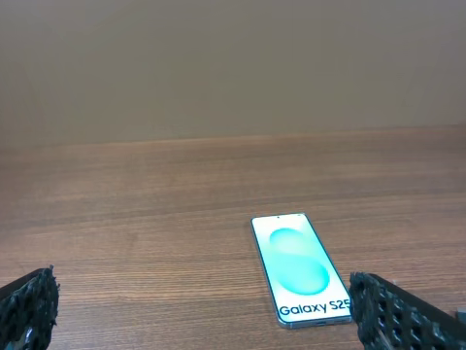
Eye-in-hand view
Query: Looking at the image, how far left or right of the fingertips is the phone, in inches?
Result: right 3.6
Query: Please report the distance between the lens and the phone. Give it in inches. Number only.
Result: 11.8
